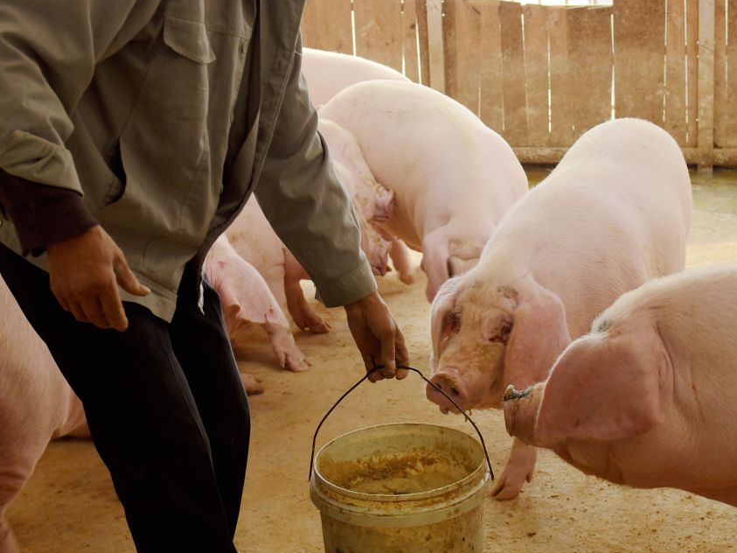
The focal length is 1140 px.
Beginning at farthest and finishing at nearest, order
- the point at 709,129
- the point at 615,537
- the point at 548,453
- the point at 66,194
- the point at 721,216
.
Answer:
the point at 709,129
the point at 721,216
the point at 548,453
the point at 615,537
the point at 66,194

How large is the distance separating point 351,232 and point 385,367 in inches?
13.4

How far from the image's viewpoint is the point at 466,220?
4.70 metres

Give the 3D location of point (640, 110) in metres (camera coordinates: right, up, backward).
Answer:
(2.01, 1.23, -8.32)

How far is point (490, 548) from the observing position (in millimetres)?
3364

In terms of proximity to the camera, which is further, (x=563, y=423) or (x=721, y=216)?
(x=721, y=216)

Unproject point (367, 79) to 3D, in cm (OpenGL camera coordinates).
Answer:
(0, 116, -668)

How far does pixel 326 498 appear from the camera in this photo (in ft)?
8.65

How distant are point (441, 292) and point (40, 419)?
1.17 meters

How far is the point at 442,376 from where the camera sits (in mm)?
3133

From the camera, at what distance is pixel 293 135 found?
105 inches

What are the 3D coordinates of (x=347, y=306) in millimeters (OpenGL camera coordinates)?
(-51, -74, -2839)

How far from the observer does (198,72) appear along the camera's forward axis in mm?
2141

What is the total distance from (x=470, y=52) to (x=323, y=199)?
241 inches

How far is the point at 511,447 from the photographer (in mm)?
4039

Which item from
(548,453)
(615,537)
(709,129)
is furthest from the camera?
(709,129)

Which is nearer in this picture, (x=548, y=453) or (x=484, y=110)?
(x=548, y=453)

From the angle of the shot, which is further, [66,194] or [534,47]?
[534,47]

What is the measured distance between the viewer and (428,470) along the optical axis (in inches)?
115

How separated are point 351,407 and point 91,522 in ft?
3.82

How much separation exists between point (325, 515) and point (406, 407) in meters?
1.79

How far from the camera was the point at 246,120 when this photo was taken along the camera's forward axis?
2.40 m

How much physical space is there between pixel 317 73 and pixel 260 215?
1936 mm
